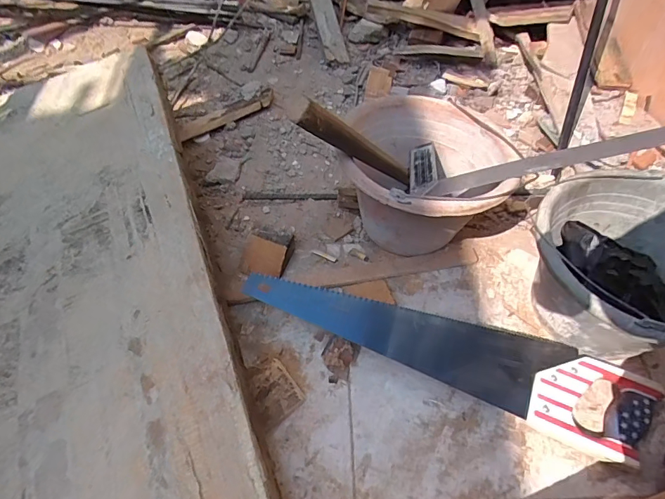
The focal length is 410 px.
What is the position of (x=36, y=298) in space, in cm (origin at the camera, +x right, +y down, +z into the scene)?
(-38.0, 6.3, 52.8)

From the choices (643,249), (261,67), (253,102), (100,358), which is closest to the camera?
(100,358)

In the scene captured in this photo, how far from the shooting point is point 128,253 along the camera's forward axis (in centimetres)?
54.4

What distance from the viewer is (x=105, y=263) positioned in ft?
1.78

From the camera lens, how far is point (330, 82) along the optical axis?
1000mm

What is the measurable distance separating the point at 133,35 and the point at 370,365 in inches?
46.59

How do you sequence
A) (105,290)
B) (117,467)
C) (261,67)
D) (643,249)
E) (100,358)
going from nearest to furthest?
(117,467) < (100,358) < (105,290) < (643,249) < (261,67)

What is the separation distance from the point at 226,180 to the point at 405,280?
42.7 centimetres

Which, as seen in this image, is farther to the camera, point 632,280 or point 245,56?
point 245,56

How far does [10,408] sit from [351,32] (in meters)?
1.09

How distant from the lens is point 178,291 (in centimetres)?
50.4

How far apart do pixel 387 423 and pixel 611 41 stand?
986mm

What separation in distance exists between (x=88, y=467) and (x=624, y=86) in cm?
116.3

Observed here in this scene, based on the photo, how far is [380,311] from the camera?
21.93 inches

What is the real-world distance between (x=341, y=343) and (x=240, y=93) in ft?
2.35

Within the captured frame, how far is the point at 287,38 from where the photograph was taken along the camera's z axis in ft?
3.71

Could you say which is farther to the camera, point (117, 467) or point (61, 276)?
point (61, 276)

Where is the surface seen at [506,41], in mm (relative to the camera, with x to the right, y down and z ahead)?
(436, -521, 1030)

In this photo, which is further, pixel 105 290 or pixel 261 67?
pixel 261 67

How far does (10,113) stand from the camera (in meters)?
0.74

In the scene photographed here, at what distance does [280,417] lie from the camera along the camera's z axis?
515 millimetres

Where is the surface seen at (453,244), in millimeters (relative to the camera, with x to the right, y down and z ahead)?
(196, -7, 668)

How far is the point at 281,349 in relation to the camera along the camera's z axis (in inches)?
22.91
